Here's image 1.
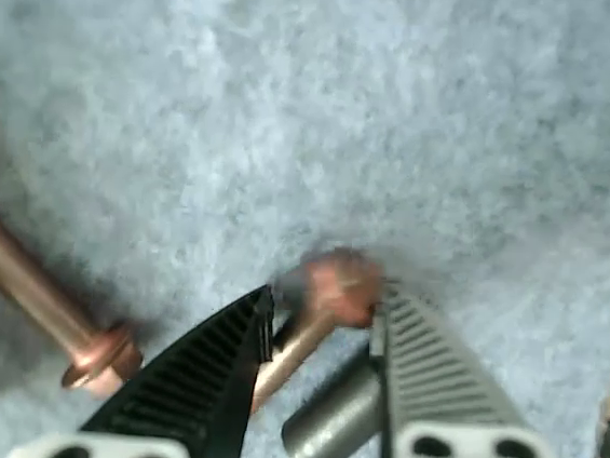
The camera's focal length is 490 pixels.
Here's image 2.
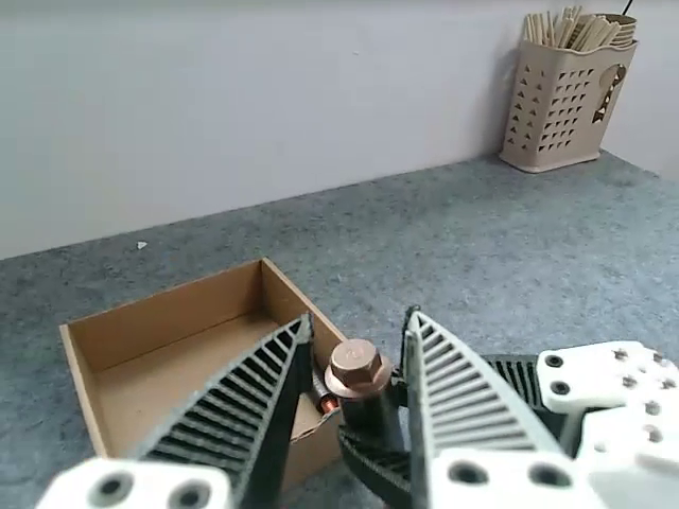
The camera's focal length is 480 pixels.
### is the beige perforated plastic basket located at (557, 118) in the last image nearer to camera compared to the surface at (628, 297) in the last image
No

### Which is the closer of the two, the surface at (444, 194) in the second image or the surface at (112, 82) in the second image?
The surface at (112, 82) in the second image

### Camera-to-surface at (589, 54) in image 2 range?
569 millimeters

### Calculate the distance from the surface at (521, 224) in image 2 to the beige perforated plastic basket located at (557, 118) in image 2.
171 millimeters

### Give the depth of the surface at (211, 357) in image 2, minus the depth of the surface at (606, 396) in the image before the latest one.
221 millimeters

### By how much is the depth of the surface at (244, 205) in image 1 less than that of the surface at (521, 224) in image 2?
422 millimeters

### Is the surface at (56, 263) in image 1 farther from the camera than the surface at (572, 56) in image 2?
No

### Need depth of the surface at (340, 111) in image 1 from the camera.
104 millimeters

